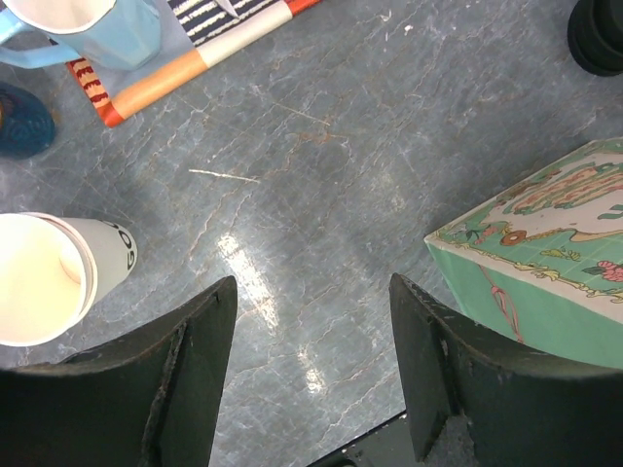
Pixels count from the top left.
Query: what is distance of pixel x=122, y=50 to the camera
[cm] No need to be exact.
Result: 29 cm
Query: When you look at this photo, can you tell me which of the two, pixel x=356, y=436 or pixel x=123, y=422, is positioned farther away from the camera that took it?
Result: Pixel x=356, y=436
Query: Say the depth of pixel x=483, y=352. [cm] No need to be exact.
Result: 8 cm
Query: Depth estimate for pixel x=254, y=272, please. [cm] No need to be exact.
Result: 39 cm
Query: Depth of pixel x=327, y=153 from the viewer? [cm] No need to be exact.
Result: 38 cm
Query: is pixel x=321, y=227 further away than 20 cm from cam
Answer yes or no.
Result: Yes
